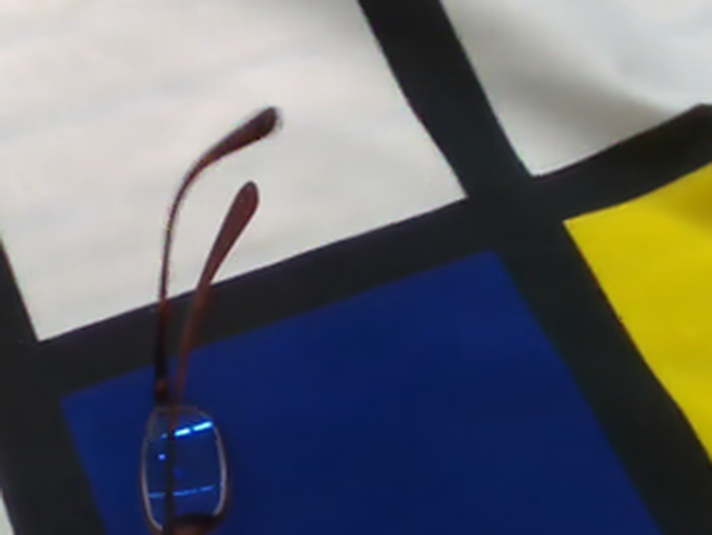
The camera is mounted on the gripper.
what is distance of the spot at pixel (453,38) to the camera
44 centimeters.

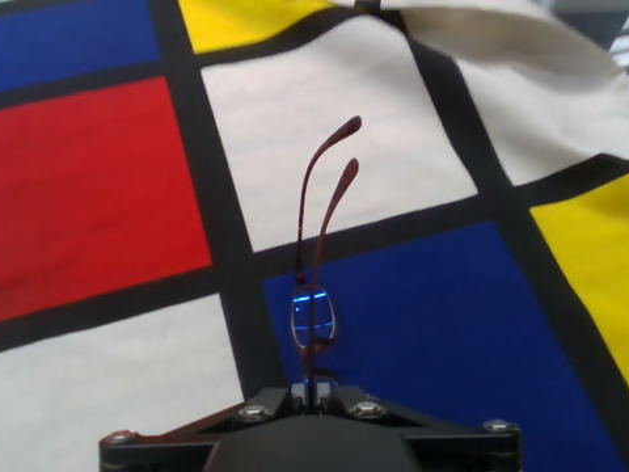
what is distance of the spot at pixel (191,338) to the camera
35 centimeters.

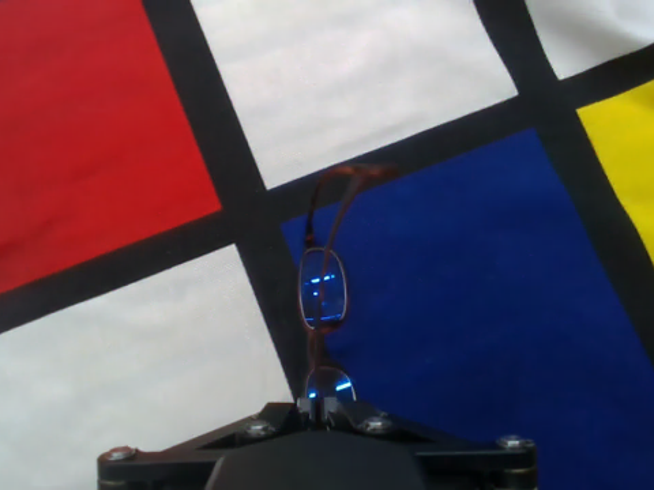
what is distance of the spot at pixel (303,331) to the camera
33 centimeters.

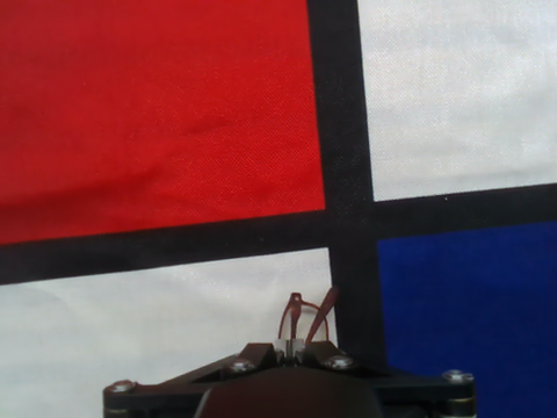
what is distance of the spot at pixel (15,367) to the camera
27 centimeters.

